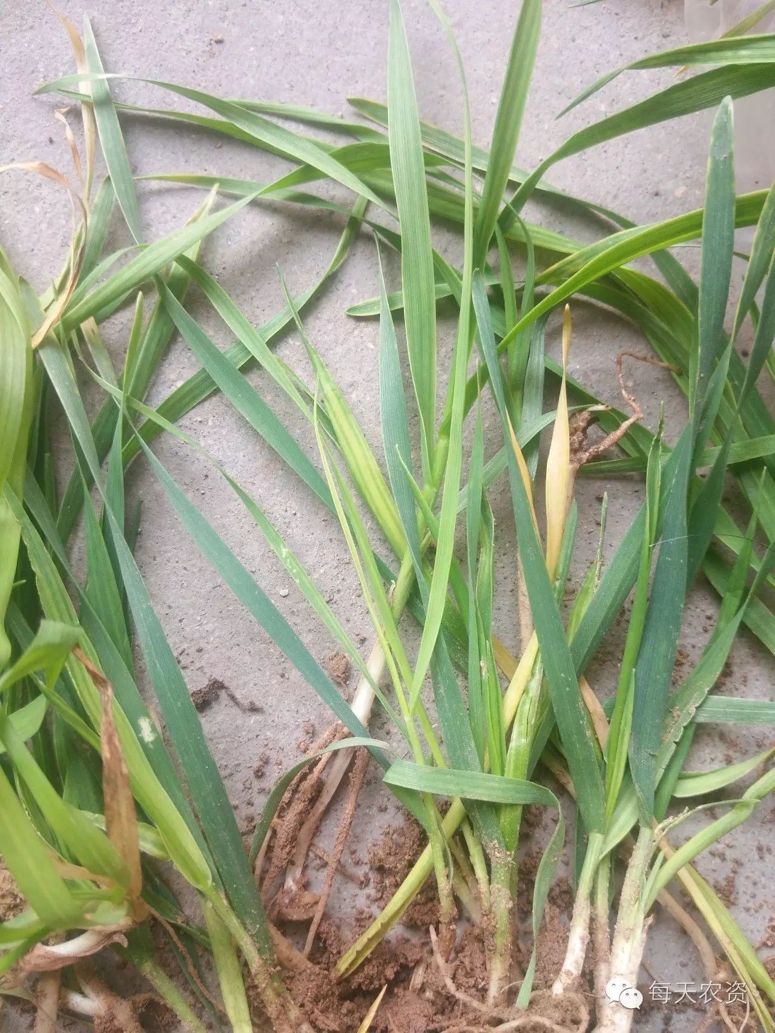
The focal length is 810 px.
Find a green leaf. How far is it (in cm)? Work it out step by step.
Position in the image: (548, 610)
Endpoints: (478, 275), (597, 829)
Apparent span = √((597 - 478)² + (829 - 275)²) = 567 px
Real span ≈ 15.9 cm
Distance from the camera = focal length × real span / apparent span = 810 × 15.9 / 567 = 22.7 cm
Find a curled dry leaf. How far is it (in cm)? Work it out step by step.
Position in the image: (118, 789)
Endpoints: (79, 649), (140, 917)
Apparent span = √((140 - 79)² + (917 - 649)²) = 275 px
Real span ≈ 6.6 cm
Distance from the camera = focal length × real span / apparent span = 810 × 6.6 / 275 = 19.4 cm
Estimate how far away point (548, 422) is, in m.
0.253
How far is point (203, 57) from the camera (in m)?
0.293
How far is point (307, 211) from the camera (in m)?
0.289
